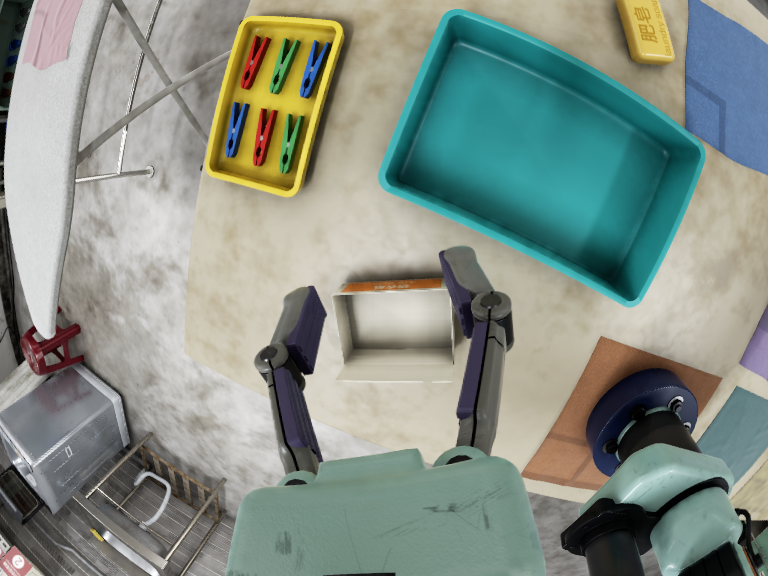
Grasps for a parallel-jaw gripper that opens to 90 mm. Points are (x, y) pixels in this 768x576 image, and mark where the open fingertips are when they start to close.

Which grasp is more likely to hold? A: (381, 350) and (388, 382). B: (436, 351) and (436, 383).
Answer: A

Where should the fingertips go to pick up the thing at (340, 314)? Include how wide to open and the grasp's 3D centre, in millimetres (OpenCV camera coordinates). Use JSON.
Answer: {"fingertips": [[386, 385], [398, 345]], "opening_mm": 57, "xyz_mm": [10, 90, 399]}

